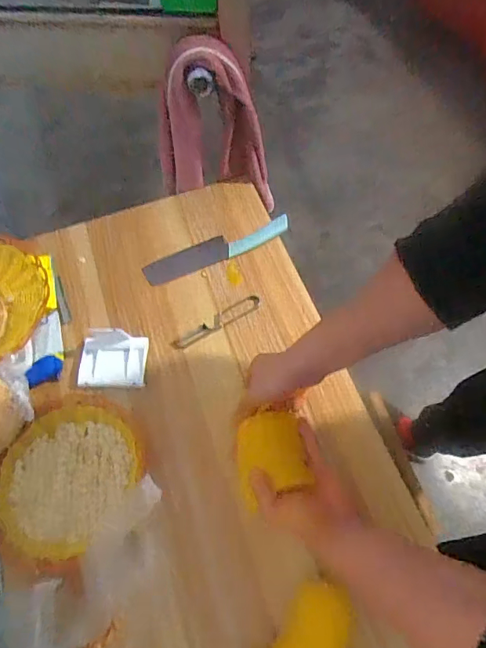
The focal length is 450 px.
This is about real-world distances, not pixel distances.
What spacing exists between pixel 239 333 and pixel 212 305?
6.4 cm

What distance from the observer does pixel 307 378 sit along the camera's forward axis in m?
0.562

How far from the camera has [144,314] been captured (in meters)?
0.724

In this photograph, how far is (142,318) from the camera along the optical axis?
2.369 feet

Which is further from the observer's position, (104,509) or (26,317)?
(26,317)

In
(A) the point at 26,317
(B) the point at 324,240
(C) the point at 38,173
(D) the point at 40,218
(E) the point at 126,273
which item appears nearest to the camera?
(A) the point at 26,317

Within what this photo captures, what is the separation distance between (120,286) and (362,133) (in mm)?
1489

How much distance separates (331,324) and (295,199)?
138.0 cm

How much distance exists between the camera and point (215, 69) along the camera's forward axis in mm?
634

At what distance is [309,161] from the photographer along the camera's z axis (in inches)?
71.93

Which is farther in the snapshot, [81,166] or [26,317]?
[81,166]

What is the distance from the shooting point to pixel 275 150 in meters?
1.790

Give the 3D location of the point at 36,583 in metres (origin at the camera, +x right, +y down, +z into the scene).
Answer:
(-0.240, 0.299, 0.539)

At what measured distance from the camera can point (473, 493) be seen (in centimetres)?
133.3

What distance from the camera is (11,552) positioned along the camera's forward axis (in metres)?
0.554

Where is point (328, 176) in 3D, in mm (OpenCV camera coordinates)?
(361, -621, 1844)

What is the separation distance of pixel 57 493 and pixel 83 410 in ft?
0.357

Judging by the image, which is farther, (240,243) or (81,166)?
(81,166)

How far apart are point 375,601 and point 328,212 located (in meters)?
1.529

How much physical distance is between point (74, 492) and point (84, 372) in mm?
172

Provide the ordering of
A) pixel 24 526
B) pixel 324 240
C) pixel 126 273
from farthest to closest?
1. pixel 324 240
2. pixel 126 273
3. pixel 24 526

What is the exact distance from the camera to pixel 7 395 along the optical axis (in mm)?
572

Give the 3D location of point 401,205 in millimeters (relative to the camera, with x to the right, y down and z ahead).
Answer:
(626, -469, 1744)
